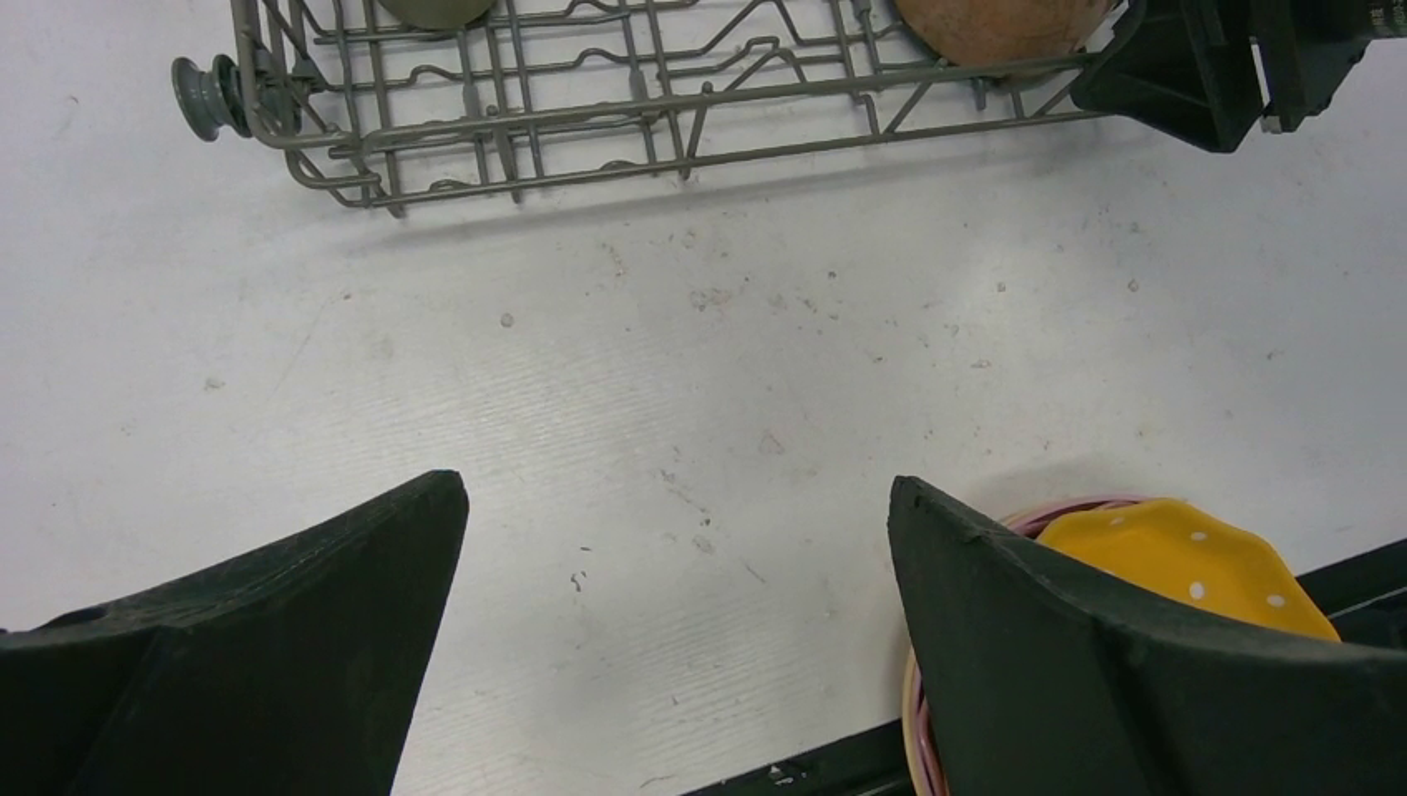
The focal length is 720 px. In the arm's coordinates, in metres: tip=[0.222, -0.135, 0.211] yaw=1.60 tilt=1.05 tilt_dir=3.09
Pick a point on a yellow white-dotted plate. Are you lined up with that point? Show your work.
Yellow white-dotted plate: at (1155, 543)
Spot straight below the gripper: (634, 508)
Gap right in the picture ≈ 0.232 m
Gap up in the picture ≈ -0.016 m
Picture right, in the arm's axes = (cos(yaw), sin(yaw)) = (cos(1.60), sin(1.60)) = (-0.029, 1.000)
Picture up, in the arm's axes = (-sin(yaw), cos(yaw)) = (-1.000, -0.029)
Move = gap right × picture right + gap up × picture up = 0.232 × (-0.029, 1.000) + (-0.016) × (-1.000, -0.029) = (0.009, 0.232) m
Target = tip + move = (0.222, -0.135) + (0.009, 0.232) = (0.231, 0.097) m
Length of the move = √(0.009² + 0.232²) = 0.232 m
Lined up (within 0.02 m)? 0.232 ≥ 0.02, so no
